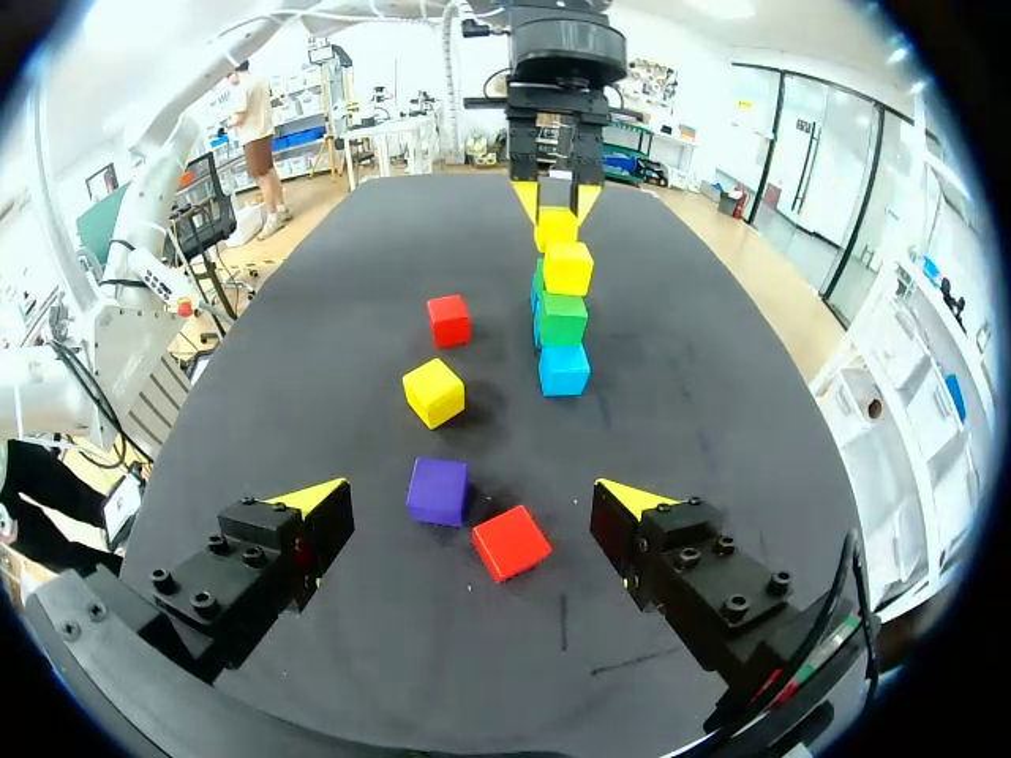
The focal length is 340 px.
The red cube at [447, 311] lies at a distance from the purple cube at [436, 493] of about one hundred fifty-three millimetres.
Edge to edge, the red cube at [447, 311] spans thirty-two millimetres.
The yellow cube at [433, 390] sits two hundred fourteen millimetres from the camera.
